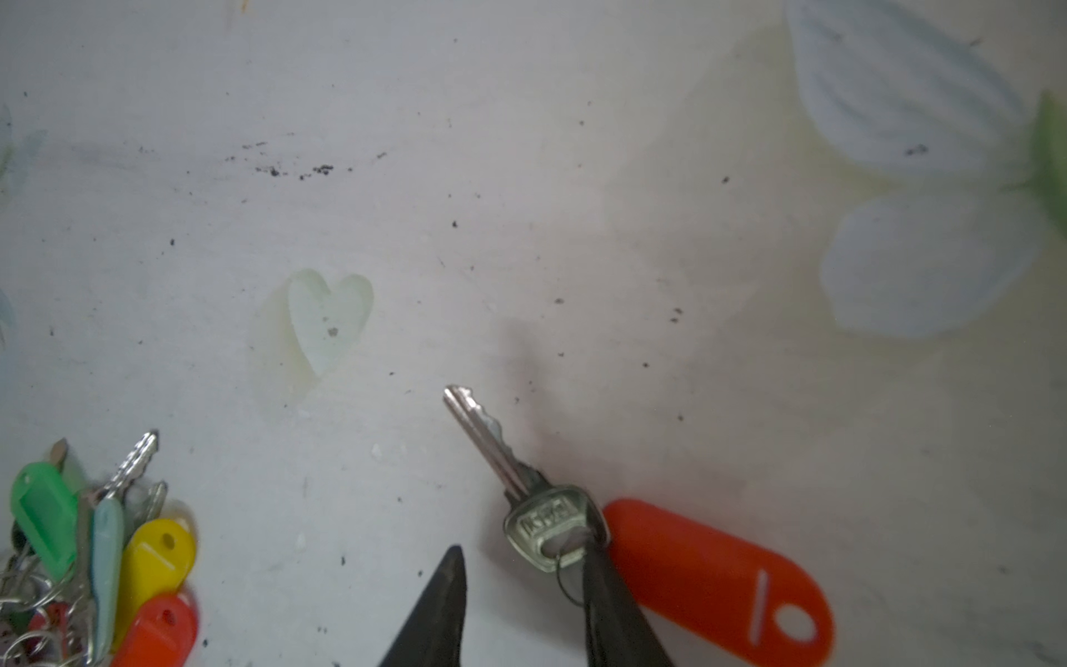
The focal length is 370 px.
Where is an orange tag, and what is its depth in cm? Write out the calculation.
Location: (724, 587)
Edges: (691, 630), (739, 538)
Span in pixels = sqrt((739 - 691)**2 + (630 - 538)**2) = 104 px
True span ~ 2.4 cm
Distance = focal length * true span / span in pixels = 370 * 2.4 / 104 = 8.5 cm
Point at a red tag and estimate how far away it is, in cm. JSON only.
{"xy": [161, 637], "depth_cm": 12.6}
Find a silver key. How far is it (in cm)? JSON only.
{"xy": [553, 515], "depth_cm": 9.5}
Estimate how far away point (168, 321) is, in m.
0.14
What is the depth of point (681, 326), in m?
0.10
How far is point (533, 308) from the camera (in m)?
0.11
